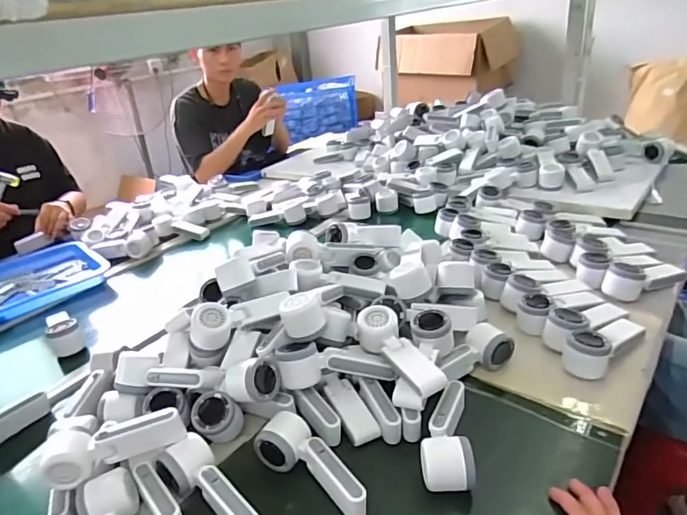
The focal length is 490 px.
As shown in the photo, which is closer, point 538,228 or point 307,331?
point 307,331

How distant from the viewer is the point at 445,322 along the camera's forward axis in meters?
0.719

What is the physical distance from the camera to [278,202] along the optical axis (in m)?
1.485

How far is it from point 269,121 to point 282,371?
1.348 metres

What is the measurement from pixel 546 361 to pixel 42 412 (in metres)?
0.800

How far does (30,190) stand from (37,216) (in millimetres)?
312

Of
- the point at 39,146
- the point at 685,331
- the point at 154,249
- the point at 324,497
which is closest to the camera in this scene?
the point at 324,497

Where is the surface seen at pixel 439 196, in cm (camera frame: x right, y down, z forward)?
(24.9, -15.8, 131.0)

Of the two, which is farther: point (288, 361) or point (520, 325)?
point (520, 325)

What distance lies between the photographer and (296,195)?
4.913 ft

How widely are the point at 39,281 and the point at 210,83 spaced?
40.27 inches

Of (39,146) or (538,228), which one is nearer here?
(538,228)

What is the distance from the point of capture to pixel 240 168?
6.517 ft

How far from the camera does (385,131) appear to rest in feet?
5.772

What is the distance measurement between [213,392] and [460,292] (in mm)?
426

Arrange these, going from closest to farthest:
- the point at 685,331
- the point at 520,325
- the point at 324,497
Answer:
the point at 324,497 → the point at 520,325 → the point at 685,331

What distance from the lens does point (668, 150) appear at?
137.9cm

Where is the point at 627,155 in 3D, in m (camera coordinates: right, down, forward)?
(0.752, -0.269, 1.365)

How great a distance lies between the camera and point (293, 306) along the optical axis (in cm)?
70.1

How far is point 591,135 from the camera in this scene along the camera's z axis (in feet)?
4.605

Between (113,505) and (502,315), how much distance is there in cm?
66.9

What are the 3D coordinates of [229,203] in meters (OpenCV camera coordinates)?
(-0.358, -0.165, 1.507)

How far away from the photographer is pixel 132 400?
693mm
